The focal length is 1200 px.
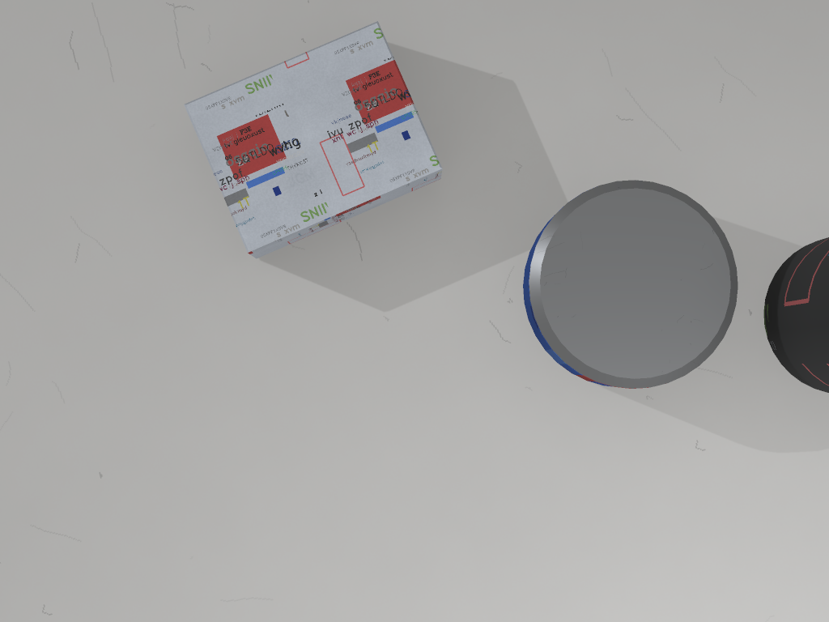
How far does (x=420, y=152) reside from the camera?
0.493 meters

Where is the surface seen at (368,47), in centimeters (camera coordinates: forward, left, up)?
(49.5, 1.9, 10.8)

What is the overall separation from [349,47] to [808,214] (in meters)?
0.210

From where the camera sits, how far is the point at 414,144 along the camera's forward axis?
0.493 m

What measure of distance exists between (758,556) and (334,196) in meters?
0.237

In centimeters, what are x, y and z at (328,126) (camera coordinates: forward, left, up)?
(49.3, 3.5, 7.6)

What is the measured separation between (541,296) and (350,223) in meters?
0.092

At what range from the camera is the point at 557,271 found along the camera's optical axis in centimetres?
48.5

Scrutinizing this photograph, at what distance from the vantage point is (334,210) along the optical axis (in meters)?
0.492

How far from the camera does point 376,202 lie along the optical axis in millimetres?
507

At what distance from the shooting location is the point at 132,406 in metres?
0.518

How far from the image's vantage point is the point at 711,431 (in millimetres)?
517

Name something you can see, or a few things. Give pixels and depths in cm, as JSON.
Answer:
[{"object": "can", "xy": [631, 285], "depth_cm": 48.5}]

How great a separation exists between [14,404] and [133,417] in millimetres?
52

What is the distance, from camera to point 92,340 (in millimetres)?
519

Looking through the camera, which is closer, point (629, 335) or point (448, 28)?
point (629, 335)

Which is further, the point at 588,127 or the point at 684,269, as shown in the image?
the point at 588,127

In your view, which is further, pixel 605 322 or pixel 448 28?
pixel 448 28
